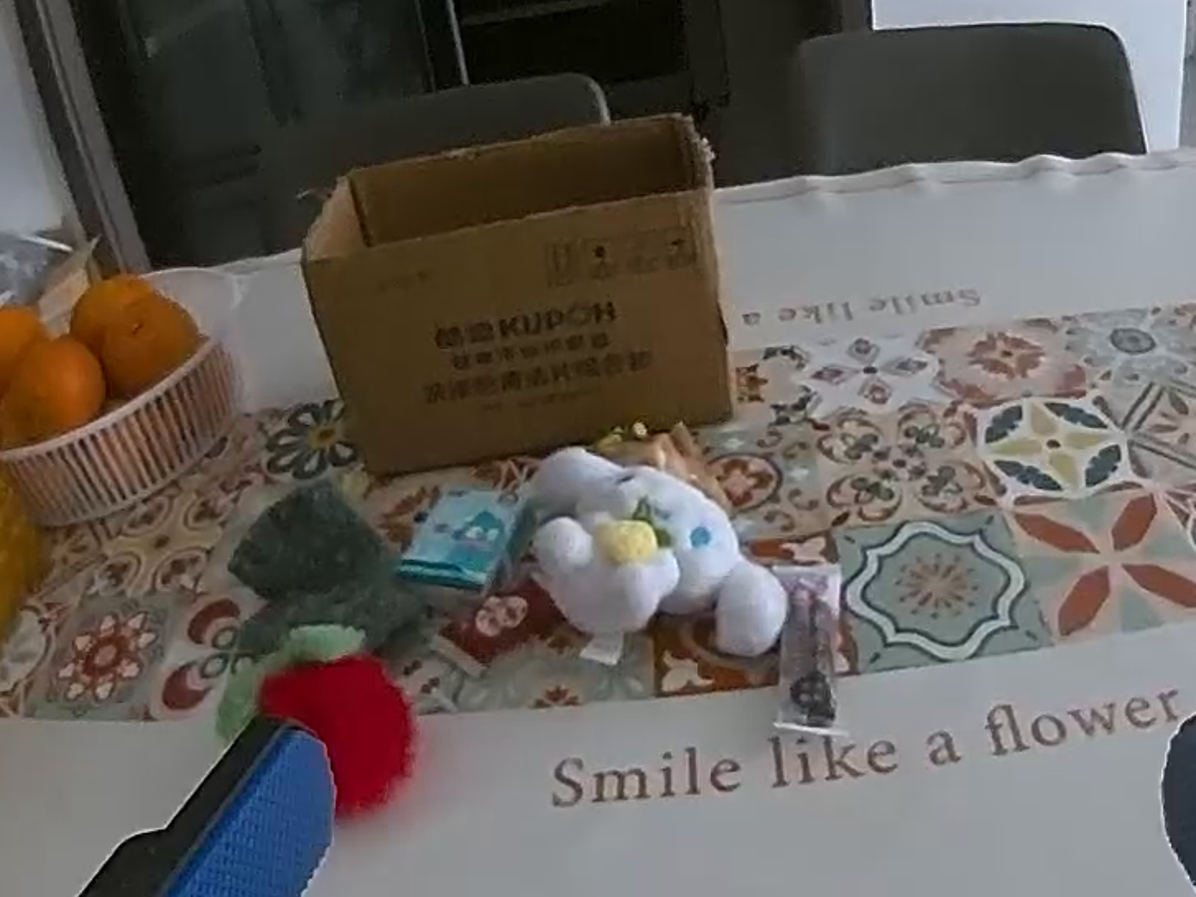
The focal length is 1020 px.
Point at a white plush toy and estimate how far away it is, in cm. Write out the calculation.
Pixel: (634, 545)
Endpoints: (535, 534), (763, 566)
Size in pixels = sqrt((763 - 535)^2 + (566 - 534)^2) = 230 px
True size: about 10.8 cm
Depth = focal length * true size / size in pixels = 1020 * 10.8 / 230 = 47.9 cm
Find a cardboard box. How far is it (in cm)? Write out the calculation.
Pixel: (515, 293)
Endpoints: (320, 330), (716, 261)
Size in pixels = sqrt((716 - 320)^2 + (330 - 261)^2) = 402 px
True size: about 22.6 cm
Depth = focal length * true size / size in pixels = 1020 * 22.6 / 402 = 57.3 cm
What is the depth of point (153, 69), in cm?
165.1
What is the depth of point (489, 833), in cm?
39.0
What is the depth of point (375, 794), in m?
0.39
